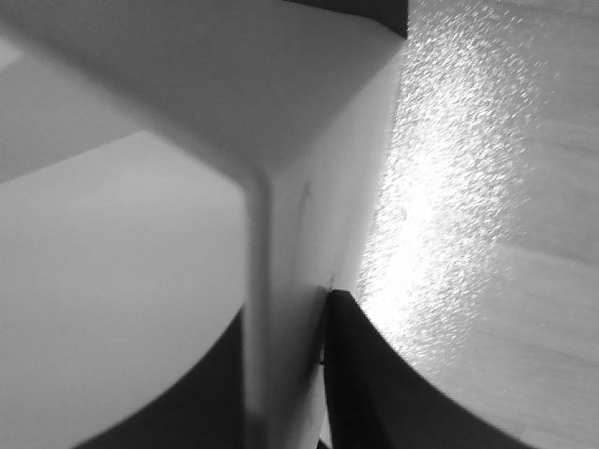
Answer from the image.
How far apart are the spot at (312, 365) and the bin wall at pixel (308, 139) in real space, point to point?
64 mm

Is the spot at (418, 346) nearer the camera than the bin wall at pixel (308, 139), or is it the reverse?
The bin wall at pixel (308, 139)

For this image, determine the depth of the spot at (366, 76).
105 mm

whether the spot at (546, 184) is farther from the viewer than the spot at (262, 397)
Yes

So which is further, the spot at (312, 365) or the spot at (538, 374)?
The spot at (538, 374)

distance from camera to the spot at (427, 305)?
602 mm

